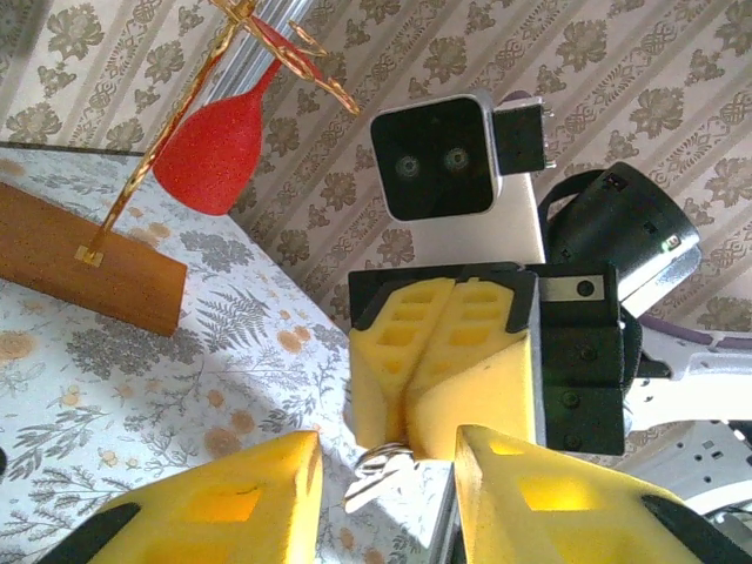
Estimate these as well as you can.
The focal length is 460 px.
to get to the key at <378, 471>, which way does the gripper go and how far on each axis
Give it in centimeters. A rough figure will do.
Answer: 0 centimeters left, 1 centimeter down and 0 centimeters forward
